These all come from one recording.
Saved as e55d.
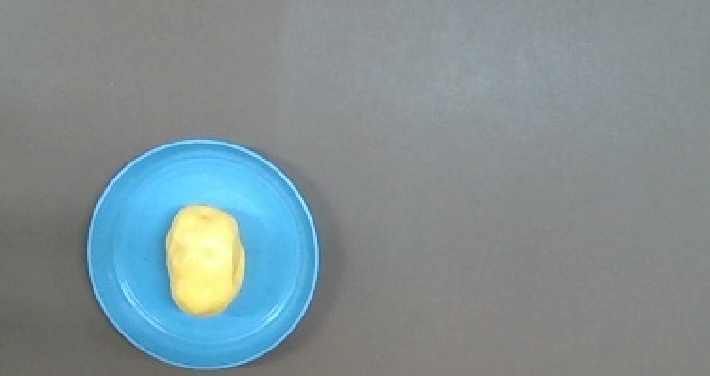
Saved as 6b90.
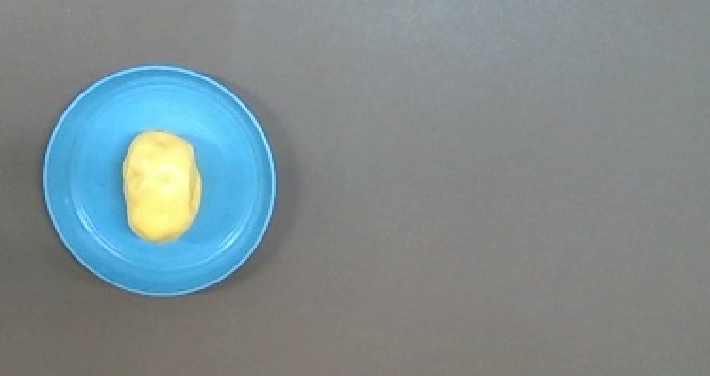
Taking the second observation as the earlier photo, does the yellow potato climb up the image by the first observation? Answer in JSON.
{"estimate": "no"}
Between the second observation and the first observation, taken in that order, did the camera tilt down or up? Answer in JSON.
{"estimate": "up"}
